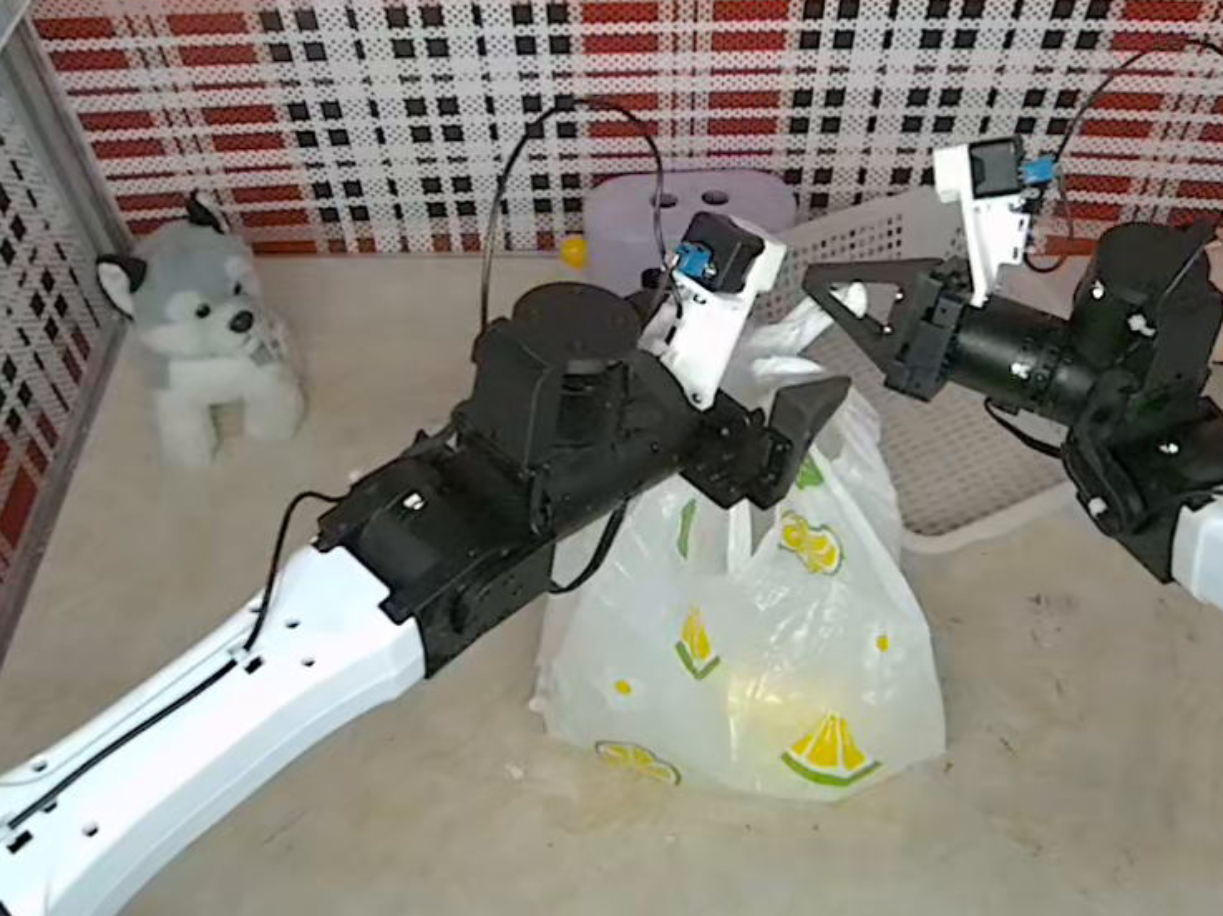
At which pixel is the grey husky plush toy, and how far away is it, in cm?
(224, 360), 100.9 cm
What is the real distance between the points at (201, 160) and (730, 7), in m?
0.532
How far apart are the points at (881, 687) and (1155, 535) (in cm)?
27.3
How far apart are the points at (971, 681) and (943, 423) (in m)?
0.252
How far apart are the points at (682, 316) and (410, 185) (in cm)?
71.0
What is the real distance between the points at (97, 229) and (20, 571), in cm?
33.7
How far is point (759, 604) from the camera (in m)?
0.860
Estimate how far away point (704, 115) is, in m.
1.171
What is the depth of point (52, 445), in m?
1.151
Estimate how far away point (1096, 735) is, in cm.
92.1
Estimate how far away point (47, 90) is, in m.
1.083
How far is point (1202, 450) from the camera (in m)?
0.617
